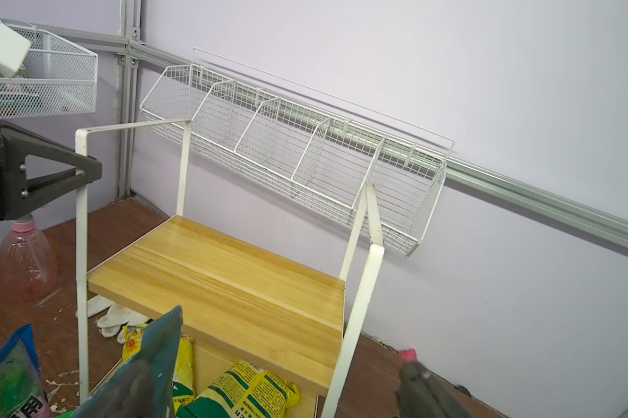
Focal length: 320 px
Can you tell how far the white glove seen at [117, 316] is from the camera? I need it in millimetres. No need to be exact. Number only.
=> 560
